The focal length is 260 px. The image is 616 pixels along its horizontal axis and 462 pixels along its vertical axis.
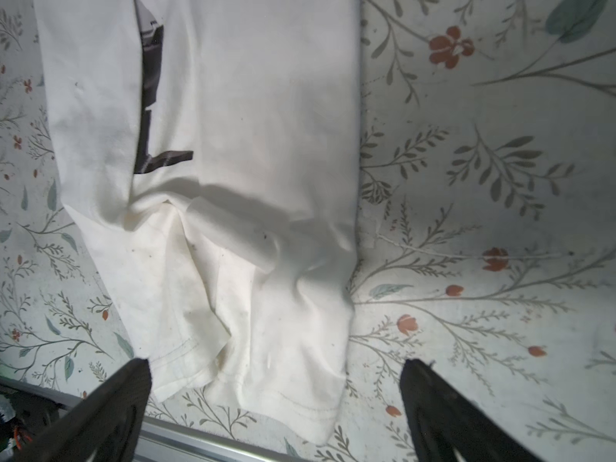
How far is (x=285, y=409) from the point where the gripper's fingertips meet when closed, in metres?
0.108

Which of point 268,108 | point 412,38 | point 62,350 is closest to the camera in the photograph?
point 412,38

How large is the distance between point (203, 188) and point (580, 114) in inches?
8.21

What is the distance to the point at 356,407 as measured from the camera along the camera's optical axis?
0.185m

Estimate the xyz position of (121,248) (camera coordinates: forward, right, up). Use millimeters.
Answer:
(202, -159, -14)

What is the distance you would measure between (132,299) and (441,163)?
25.0 cm

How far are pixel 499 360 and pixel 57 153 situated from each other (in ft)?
1.100

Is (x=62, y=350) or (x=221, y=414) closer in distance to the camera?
(x=221, y=414)

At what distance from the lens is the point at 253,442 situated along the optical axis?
0.693 ft

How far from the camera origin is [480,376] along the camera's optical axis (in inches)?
6.39

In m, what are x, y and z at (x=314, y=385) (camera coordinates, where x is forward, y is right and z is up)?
(0.173, 0.003, -0.094)

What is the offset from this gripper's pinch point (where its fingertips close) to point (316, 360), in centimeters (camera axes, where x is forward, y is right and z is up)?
(7.9, 1.7, -3.1)

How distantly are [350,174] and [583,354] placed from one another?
0.471ft

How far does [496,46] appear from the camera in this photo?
0.444 feet

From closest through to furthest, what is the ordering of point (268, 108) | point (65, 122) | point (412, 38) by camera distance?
point (412, 38) → point (268, 108) → point (65, 122)

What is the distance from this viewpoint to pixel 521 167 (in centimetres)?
14.2

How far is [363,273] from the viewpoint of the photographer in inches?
6.64

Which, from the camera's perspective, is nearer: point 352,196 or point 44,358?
point 352,196

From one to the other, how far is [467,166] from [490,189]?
16 millimetres

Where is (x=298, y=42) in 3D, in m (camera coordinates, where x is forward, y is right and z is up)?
(0.153, -0.006, 0.105)

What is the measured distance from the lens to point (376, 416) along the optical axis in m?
0.182

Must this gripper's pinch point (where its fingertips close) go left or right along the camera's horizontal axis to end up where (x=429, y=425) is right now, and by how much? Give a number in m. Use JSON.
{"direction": "right", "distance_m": 0.050}

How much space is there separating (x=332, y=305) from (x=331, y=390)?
0.229ft

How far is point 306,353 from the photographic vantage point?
0.172 m

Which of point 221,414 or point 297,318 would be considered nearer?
point 297,318

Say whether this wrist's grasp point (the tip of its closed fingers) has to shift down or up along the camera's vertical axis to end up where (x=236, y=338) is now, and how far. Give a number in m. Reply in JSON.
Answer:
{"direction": "down", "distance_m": 0.025}

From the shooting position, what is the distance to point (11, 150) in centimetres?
22.8
